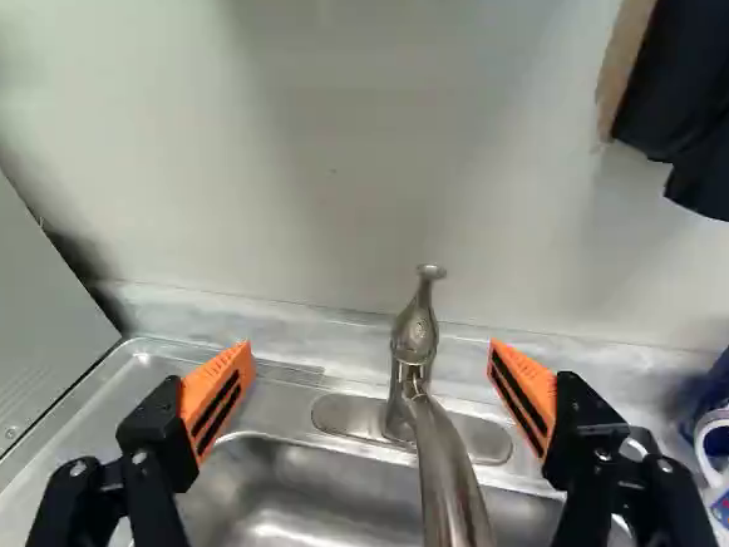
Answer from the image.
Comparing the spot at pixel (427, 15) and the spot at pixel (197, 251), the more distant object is the spot at pixel (197, 251).
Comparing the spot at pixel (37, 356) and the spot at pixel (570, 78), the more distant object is the spot at pixel (37, 356).
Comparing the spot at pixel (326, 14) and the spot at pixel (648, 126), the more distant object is the spot at pixel (326, 14).
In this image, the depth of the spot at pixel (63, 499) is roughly 3.5 inches.
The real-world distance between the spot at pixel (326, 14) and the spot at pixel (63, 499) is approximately 13.0 inches.
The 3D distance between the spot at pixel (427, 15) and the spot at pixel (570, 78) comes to 4.9 inches.
